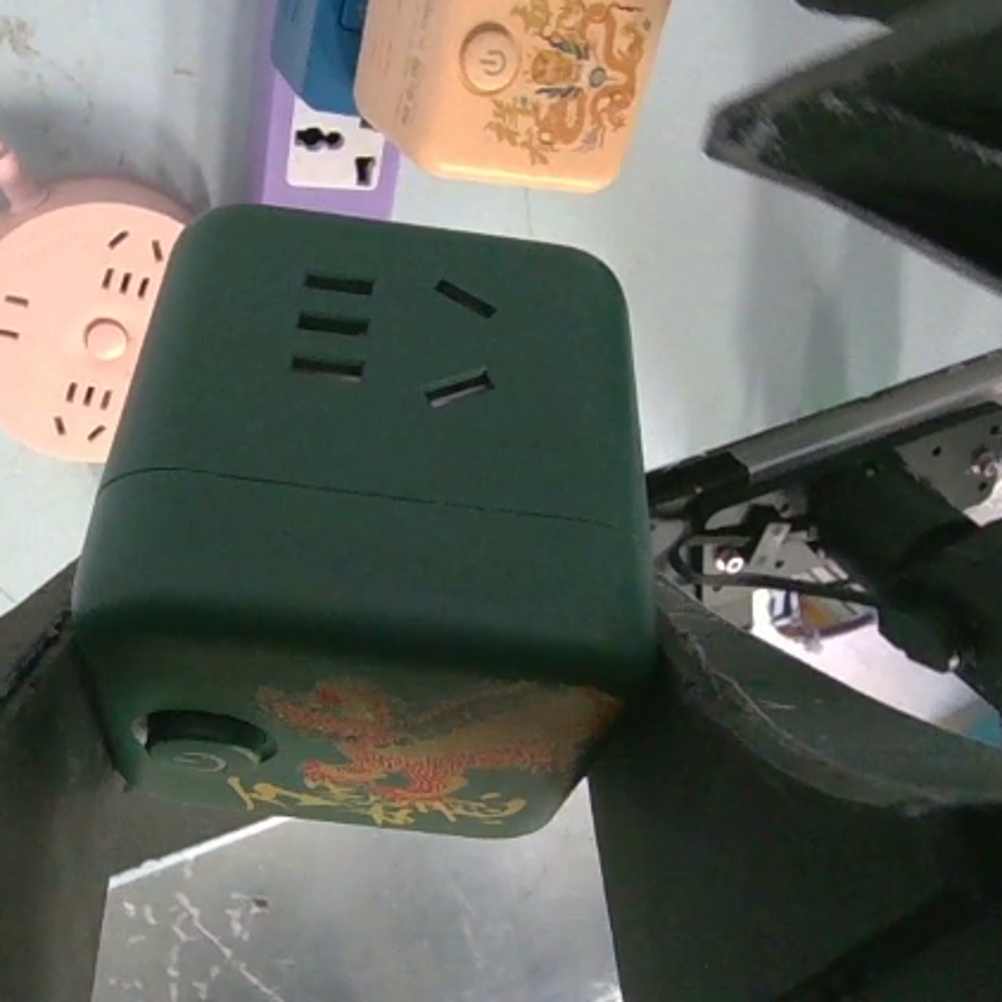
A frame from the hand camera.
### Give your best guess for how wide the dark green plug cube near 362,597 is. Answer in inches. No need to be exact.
2 in.

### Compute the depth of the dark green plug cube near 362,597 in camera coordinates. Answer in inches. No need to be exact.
4 in.

